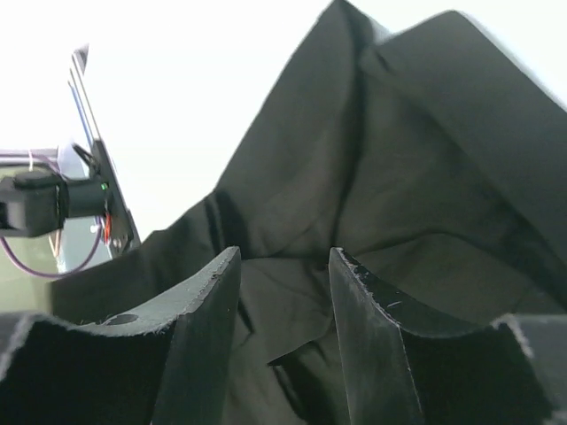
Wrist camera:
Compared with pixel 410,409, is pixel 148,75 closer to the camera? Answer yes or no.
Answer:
No
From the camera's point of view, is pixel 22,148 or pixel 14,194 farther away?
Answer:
Pixel 22,148
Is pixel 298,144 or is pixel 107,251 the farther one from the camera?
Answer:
Pixel 107,251
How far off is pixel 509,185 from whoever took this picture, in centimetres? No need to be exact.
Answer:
Approx. 15cm
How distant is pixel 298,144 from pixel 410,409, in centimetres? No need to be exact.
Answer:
Approx. 21cm
